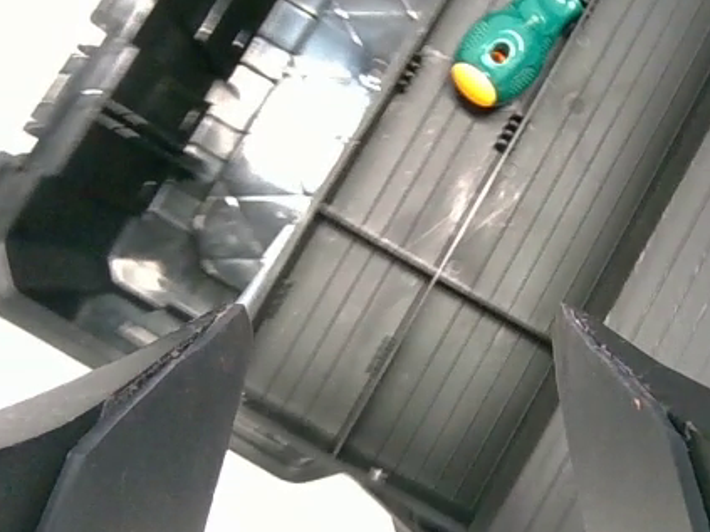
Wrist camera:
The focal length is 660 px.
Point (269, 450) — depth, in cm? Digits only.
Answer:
31
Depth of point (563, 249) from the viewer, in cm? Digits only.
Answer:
28
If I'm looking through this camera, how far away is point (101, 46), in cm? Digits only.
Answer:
33
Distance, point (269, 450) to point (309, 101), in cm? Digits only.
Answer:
22
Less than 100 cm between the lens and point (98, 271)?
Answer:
Yes
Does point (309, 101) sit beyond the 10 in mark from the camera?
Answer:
Yes
